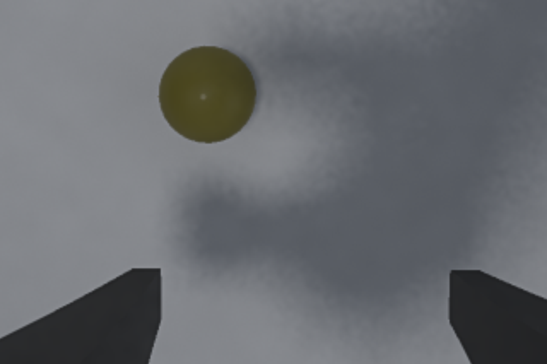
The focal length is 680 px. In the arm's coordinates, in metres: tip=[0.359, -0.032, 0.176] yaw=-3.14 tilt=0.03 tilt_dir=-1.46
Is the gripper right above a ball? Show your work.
Ball: at (207, 94)
Going straight down, the gripper lands at: (287, 190)
Error right in the image ≈ -0.032 m
Error up in the image ≈ 0.044 m
Image right, in the arm's axes = (cos(yaw), sin(yaw)) = (cos(-3.14), sin(-3.14)) = (-1.000, -0.002)
Image up, in the arm's axes = (-sin(yaw), cos(yaw)) = (0.002, -1.000)
Move = error right × image right + error up × image up = -0.032 × (-1.000, -0.002) + 0.044 × (0.002, -1.000) = (0.032, -0.044) m
Target = tip + move = (0.359, -0.032) + (0.032, -0.044) = (0.391, -0.076) m
Distance to move = √(0.032² + (-0.044)²) = 0.054 m
Lined up (within 0.02 m)? 0.054 ≥ 0.02, so no
